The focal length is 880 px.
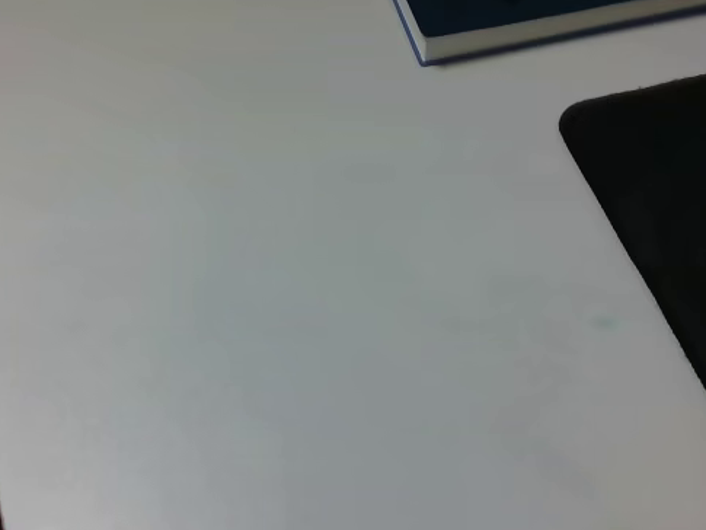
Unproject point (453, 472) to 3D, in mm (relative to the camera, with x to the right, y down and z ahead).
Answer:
(42, 88, 374)

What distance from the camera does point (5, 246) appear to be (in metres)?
0.438

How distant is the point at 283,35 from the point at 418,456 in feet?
0.878

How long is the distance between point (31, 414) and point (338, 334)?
0.465ft

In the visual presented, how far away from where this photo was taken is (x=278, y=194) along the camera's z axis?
456 millimetres

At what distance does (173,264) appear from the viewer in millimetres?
433

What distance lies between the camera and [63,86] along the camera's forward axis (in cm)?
49.9

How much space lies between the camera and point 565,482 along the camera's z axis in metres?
0.372

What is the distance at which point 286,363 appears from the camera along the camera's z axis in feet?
1.322

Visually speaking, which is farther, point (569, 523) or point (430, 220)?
point (430, 220)

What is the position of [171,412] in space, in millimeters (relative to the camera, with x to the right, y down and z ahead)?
(-81, 66, 389)

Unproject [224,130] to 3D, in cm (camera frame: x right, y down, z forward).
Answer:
(-7.0, -7.3, 48.1)

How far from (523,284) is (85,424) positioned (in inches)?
8.35

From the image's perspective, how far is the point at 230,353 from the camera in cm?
40.6

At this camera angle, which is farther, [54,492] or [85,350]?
[85,350]

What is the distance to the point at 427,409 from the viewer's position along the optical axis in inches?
15.37

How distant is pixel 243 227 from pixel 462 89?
0.149 metres

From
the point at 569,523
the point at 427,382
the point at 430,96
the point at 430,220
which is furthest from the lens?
the point at 430,96

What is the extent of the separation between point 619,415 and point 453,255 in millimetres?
107

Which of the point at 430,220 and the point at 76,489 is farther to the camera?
the point at 430,220

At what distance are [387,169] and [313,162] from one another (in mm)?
39

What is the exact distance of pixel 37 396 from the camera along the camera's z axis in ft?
1.291

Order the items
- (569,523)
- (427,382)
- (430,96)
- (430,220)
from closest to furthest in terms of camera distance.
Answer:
1. (569,523)
2. (427,382)
3. (430,220)
4. (430,96)
